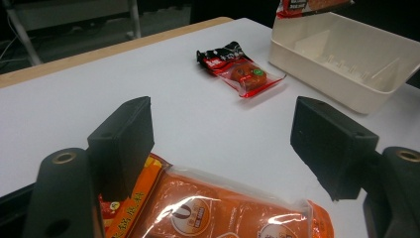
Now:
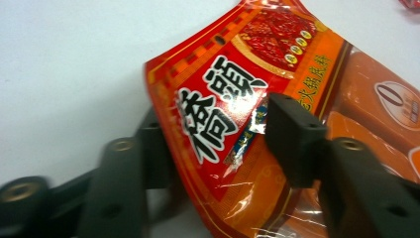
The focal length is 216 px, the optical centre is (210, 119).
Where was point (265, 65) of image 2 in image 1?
hidden
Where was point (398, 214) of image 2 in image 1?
on the gripper
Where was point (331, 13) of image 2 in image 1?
[173, 135]
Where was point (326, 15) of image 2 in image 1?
[168, 139]
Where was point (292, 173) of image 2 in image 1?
on the gripper
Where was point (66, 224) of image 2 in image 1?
on the gripper
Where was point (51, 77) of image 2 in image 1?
out of view
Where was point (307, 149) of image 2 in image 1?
moved
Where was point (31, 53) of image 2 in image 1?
out of view
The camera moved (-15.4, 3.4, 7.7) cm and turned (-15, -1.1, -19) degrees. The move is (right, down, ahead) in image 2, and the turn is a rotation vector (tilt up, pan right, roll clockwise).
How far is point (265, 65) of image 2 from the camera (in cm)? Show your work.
In image 1: hidden, so can't triangulate
Depth ≈ 13.2 cm
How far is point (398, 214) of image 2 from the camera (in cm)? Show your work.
In image 1: it moves with the camera, so can't triangulate
Depth ≈ 5.0 cm
